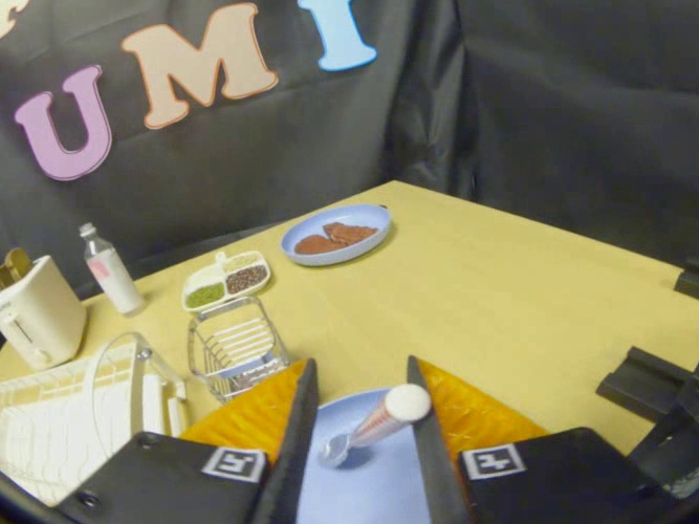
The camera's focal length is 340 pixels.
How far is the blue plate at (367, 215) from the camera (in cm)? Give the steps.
Physical span ≈ 21.3 cm
Opposite edges: (281, 249), (390, 222)
Span in pixels = √((390 - 281)² + (249 - 222)²) = 112 px
Distance = focal length × physical span / span in pixels = 340 × 21.3 / 112 = 64.7 cm
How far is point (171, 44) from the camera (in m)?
0.665
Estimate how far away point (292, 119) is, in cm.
89.6
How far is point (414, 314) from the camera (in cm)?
39.4
